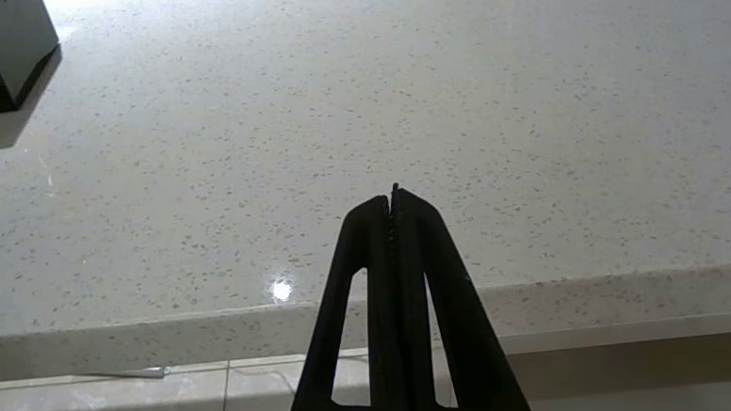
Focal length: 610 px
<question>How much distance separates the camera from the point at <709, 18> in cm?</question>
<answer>48.9 centimetres</answer>
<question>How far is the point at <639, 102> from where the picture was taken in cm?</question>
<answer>40.7 centimetres</answer>
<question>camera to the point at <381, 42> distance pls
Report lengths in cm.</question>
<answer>50.0 centimetres</answer>
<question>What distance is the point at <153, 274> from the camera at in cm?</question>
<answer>31.3 centimetres</answer>
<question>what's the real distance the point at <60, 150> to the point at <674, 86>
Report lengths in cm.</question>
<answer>42.3 centimetres</answer>
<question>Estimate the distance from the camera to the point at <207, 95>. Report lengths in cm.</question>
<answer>45.8 centimetres</answer>
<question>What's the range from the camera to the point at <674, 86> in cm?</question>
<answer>41.7 centimetres</answer>
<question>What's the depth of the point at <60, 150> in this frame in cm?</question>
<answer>41.7 centimetres</answer>
